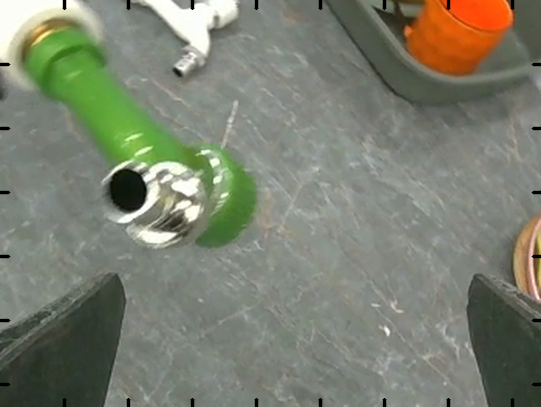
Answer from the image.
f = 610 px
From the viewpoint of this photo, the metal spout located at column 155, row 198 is 16 cm away.
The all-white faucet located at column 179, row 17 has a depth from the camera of 58 cm.
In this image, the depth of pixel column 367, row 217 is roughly 55 cm.
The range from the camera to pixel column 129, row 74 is 56 cm.
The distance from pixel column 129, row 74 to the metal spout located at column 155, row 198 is 43 cm.
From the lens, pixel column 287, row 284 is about 50 cm away.
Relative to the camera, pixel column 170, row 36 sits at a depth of 60 cm.
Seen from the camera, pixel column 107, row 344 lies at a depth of 14 cm.
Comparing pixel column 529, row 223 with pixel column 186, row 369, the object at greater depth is pixel column 529, row 223.
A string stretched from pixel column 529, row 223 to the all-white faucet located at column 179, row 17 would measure 38 cm.
